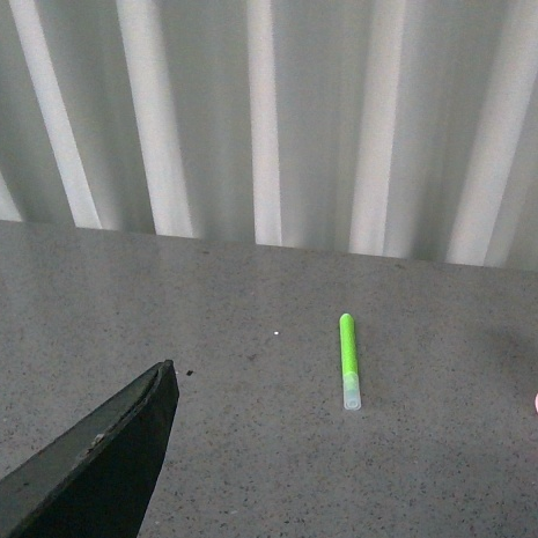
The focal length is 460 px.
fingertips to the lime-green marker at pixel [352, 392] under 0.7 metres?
Yes

